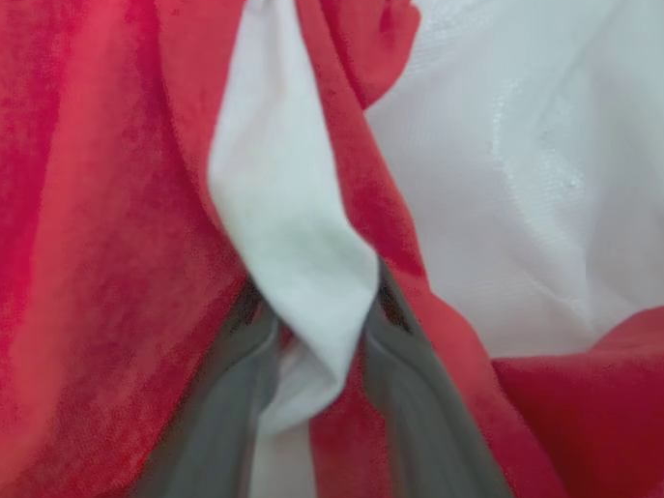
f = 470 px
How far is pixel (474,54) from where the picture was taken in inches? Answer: Pixel (474,54) appears at a camera distance of 5.5 inches.
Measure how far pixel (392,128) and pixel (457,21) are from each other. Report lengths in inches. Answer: Pixel (392,128) and pixel (457,21) are 1.5 inches apart.
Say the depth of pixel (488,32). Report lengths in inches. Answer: By my estimate, pixel (488,32) is 5.5 inches from the camera.
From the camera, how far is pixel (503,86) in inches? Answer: Pixel (503,86) is at a depth of 5.5 inches.
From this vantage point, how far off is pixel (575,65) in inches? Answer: By my estimate, pixel (575,65) is 5.5 inches from the camera.
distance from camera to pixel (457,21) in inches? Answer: The image puts pixel (457,21) at a depth of 5.5 inches.
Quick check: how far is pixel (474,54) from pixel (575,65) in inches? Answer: The estimated distance from pixel (575,65) to pixel (474,54) is 1.1 inches.
